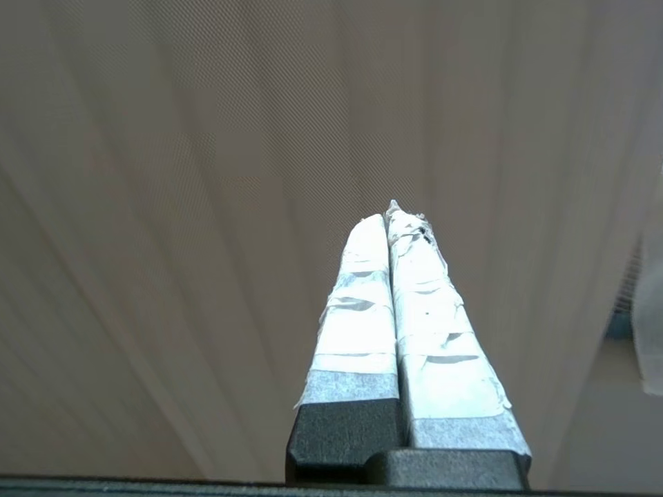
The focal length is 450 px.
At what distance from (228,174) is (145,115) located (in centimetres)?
7.0

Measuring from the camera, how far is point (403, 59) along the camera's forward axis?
0.279 meters

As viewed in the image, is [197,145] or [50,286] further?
[50,286]

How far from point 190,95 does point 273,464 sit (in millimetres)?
520

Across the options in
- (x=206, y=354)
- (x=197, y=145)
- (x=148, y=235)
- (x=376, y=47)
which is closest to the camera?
(x=376, y=47)

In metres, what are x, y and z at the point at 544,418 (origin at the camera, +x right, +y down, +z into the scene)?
(0.242, 0.193, 0.489)

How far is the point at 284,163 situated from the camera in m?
0.332

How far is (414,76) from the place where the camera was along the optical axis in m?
0.285

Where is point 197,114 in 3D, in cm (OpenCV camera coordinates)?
(-9.4, -9.4, 31.7)

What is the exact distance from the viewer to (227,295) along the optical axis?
423 mm

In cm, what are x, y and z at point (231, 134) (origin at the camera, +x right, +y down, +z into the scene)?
(-7.1, -8.1, 32.3)

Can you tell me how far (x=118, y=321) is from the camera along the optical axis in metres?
0.466

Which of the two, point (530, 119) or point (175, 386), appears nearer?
point (530, 119)

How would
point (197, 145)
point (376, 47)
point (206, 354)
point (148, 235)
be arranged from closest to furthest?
point (376, 47)
point (197, 145)
point (148, 235)
point (206, 354)

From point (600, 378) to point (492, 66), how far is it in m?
0.387

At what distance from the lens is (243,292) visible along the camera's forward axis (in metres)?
0.417

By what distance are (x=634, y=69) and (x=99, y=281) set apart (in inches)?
18.23

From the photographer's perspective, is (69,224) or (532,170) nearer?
(532,170)

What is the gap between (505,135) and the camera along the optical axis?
299 millimetres

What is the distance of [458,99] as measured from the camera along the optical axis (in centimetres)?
28.8

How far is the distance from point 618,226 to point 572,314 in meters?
0.096

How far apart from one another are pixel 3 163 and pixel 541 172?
41.6 centimetres

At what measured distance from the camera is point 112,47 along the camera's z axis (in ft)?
0.976
